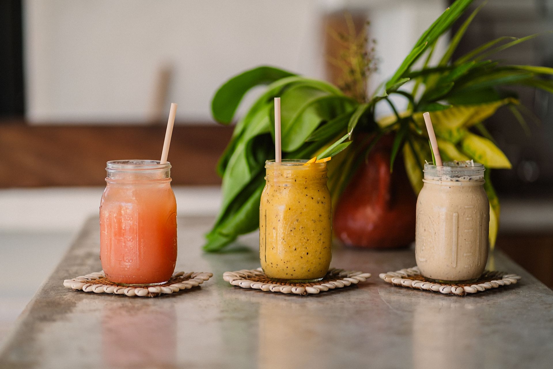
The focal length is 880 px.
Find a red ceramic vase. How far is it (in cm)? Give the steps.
Pixel: (378, 203)
Edges: (369, 246), (390, 135)
Size in pixels = sqrt((390 - 369)**2 + (246 - 135)**2) = 113 px
Real size ~ 15.1 cm
Distance from the camera = focal length * real size / size in pixels = 880 * 15.1 / 113 = 117.6 cm
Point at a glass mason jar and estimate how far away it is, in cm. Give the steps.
Pixel: (138, 223)
Edges: (138, 160), (140, 285)
Size in pixels = sqrt((140 - 138)**2 + (285 - 160)**2) = 125 px
Real size ~ 13.3 cm
Distance from the camera = focal length * real size / size in pixels = 880 * 13.3 / 125 = 93.6 cm
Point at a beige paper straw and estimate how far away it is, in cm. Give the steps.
Pixel: (168, 133)
Edges: (162, 163), (174, 103)
Size in pixels = sqrt((174 - 162)**2 + (163 - 103)**2) = 61 px
Real size ~ 6.6 cm
Distance from the camera = focal length * real size / size in pixels = 880 * 6.6 / 61 = 95.2 cm
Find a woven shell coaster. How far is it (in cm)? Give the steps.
Pixel: (295, 287)
Edges: (225, 280), (370, 276)
Size in pixels = sqrt((370 - 225)**2 + (280 - 276)**2) = 145 px
Real size ~ 15.8 cm
Distance from the camera = focal length * real size / size in pixels = 880 * 15.8 / 145 = 95.9 cm
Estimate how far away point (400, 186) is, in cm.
116.8
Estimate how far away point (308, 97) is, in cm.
114.4
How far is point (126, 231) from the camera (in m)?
0.929
